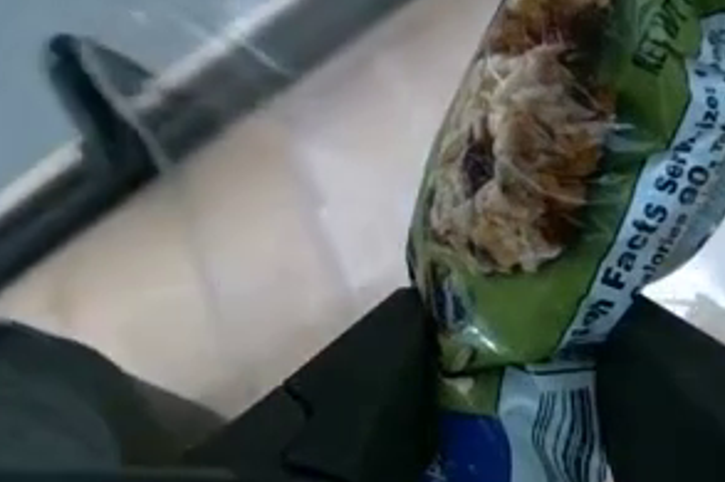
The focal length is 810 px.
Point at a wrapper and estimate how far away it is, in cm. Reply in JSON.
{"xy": [666, 8], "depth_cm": 7.6}
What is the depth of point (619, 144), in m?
0.079
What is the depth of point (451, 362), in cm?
9.0
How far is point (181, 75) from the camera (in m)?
0.345
